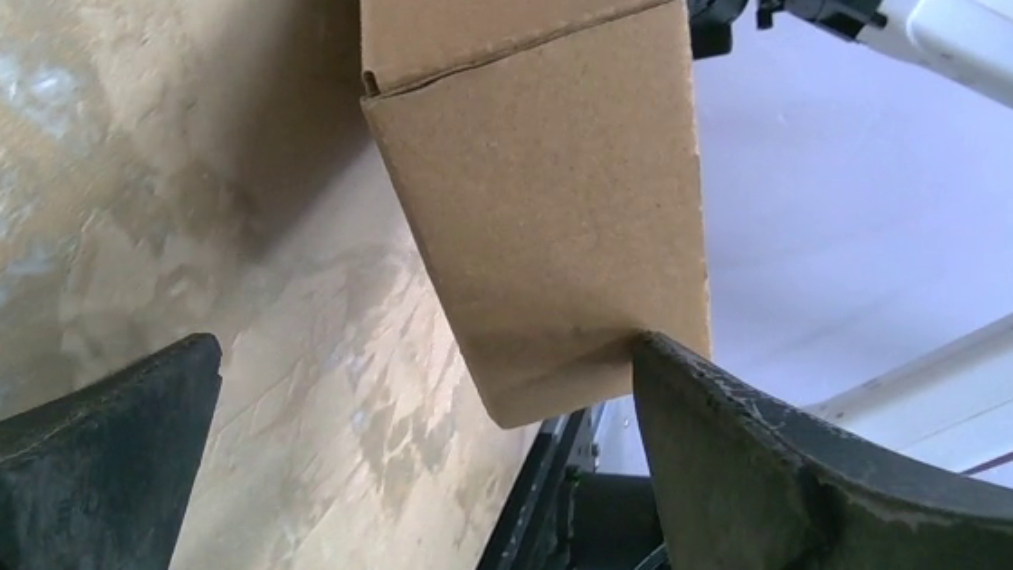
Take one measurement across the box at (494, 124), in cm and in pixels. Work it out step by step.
Real size ≈ 5.2 cm
Endpoints: (384, 159), (689, 63)
Apparent size = √((689 - 384)² + (159 - 63)²) = 320 px
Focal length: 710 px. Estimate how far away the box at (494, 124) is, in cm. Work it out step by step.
Distance = focal length · real size / apparent size = 710 · 5.2 / 320 = 11.5 cm
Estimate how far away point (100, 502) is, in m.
0.098
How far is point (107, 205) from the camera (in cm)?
14.4
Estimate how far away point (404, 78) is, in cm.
11.1
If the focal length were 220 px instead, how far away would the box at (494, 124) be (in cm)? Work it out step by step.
Distance = focal length · real size / apparent size = 220 · 5.2 / 320 = 3.6 cm
